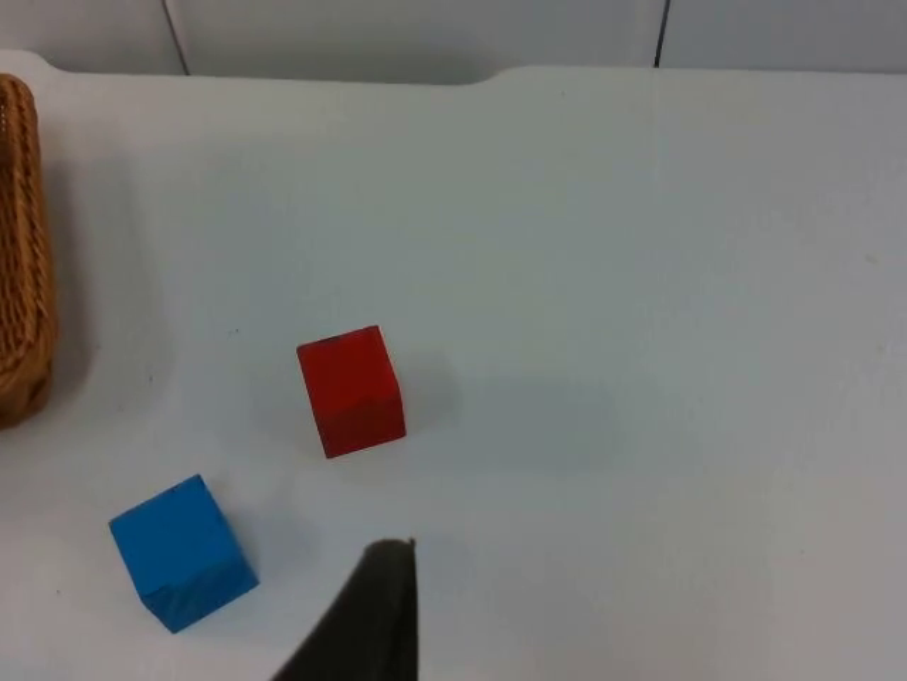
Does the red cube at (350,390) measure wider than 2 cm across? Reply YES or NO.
YES.
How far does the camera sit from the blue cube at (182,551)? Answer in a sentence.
The depth of the blue cube at (182,551) is 41.9 cm.
